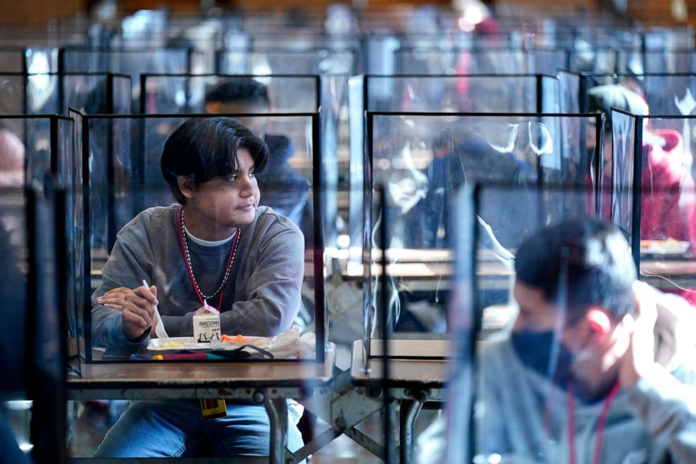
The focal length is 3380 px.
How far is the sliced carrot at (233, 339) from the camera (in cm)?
787.7
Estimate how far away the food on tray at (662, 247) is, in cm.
787.1
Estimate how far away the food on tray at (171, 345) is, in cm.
787.9
